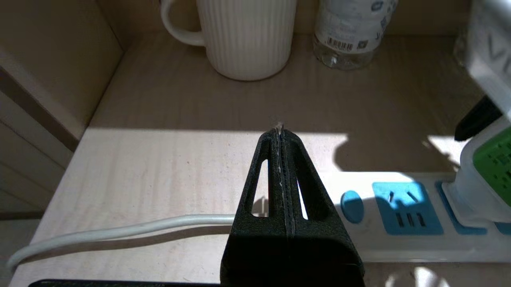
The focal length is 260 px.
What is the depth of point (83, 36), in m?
0.248
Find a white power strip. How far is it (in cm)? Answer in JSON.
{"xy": [451, 246], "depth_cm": 17.3}
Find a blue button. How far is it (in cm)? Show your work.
Pixel: (352, 204)
Edge pixels: (350, 190), (354, 223)
Apparent size = sqrt((354 - 350)**2 + (223 - 190)**2) = 33 px
Real size ~ 2.5 cm
Depth = focal length * real size / apparent size = 260 * 2.5 / 33 = 19.7 cm
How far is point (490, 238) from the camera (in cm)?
17.5
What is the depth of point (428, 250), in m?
0.173
